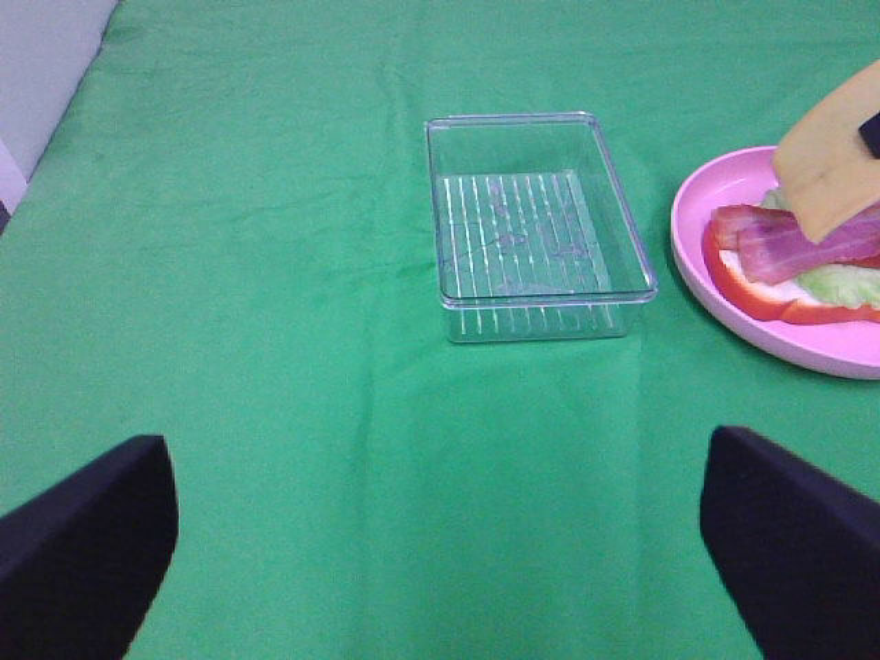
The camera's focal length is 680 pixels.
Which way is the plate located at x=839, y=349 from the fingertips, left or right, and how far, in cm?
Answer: Approximately 26.0 centimeters right.
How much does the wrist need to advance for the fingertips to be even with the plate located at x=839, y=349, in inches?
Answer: 11.5 inches.
